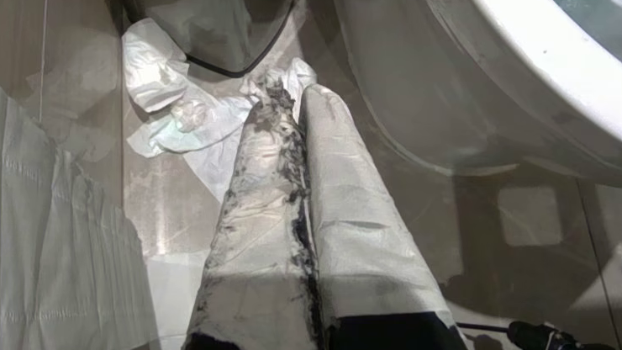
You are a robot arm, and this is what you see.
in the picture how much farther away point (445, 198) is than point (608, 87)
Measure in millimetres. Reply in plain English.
by 545 mm
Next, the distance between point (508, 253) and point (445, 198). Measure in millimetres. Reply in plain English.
roughly 103 mm
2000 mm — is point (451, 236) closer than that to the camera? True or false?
true
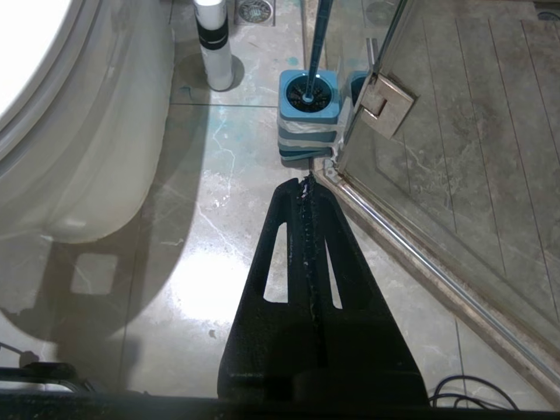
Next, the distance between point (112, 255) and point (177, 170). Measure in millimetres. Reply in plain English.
roughly 209 mm
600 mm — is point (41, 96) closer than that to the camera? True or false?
true
